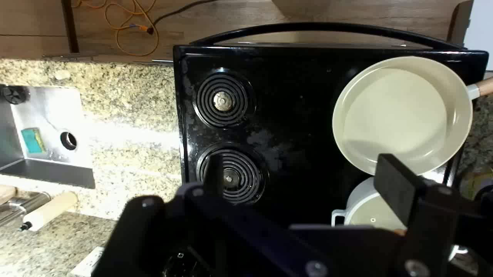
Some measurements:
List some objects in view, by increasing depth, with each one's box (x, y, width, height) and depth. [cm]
- cream frying pan: [332, 57, 161, 118]; 69.8 cm
- white cooking pot: [331, 177, 136, 83]; 71.7 cm
- black electric stove: [174, 45, 314, 180]; 79.0 cm
- paper towel roll: [21, 192, 56, 39]; 96.5 cm
- stainless steel sink: [0, 85, 95, 103]; 126.6 cm

